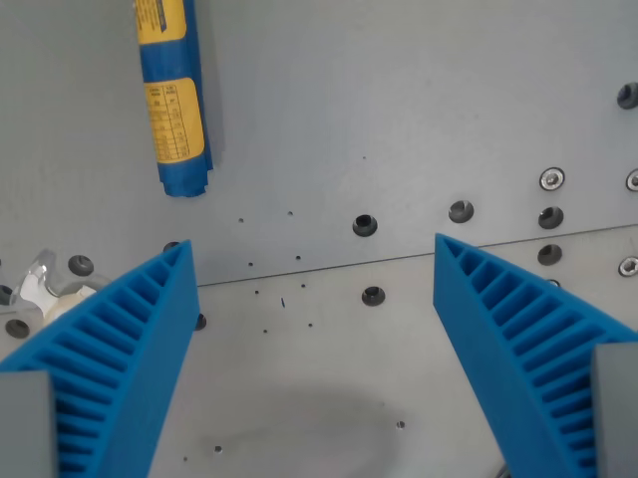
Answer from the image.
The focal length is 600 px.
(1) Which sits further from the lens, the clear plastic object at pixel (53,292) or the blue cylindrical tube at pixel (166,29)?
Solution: the clear plastic object
